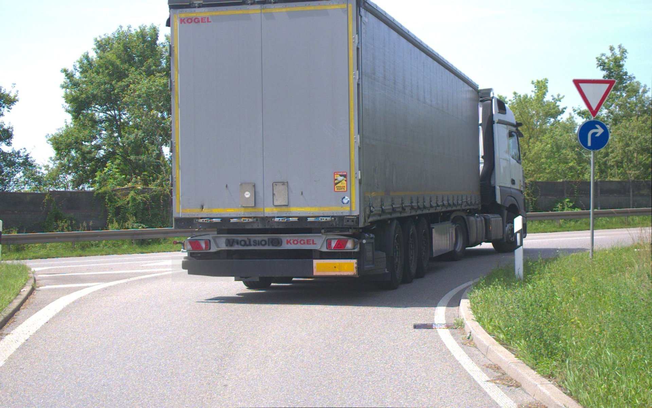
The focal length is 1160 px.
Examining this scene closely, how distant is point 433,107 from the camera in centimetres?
1980

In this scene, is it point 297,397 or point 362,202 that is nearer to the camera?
point 297,397

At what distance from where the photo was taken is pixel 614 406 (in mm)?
7252

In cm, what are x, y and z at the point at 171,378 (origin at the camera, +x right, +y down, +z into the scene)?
(-122, 142, 933)

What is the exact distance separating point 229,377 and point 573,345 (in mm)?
2729

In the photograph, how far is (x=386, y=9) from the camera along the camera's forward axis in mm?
14475

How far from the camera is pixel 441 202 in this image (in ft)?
67.1

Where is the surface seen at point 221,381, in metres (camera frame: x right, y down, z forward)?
(-0.80, 1.42, 9.17)

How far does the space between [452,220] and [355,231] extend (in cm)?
1050

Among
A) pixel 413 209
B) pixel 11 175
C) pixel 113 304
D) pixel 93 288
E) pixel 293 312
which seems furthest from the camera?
pixel 11 175

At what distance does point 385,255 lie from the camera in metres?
14.9

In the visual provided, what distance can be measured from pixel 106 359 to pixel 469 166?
14838 millimetres

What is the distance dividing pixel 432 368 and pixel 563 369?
1.43 m

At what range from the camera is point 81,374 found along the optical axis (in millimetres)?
9438

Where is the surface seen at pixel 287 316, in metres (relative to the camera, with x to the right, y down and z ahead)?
(-0.43, 1.37, 13.72)

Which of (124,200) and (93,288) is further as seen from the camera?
(124,200)

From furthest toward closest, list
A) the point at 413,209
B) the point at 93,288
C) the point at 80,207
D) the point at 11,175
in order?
the point at 11,175 → the point at 80,207 → the point at 93,288 → the point at 413,209

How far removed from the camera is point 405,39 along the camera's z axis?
1716 centimetres

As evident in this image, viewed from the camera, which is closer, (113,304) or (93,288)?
(113,304)

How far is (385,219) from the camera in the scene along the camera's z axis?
15.0 m

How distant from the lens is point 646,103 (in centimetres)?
5597

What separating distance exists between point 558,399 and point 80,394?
11.4 ft

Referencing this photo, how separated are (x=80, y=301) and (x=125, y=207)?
2194 centimetres
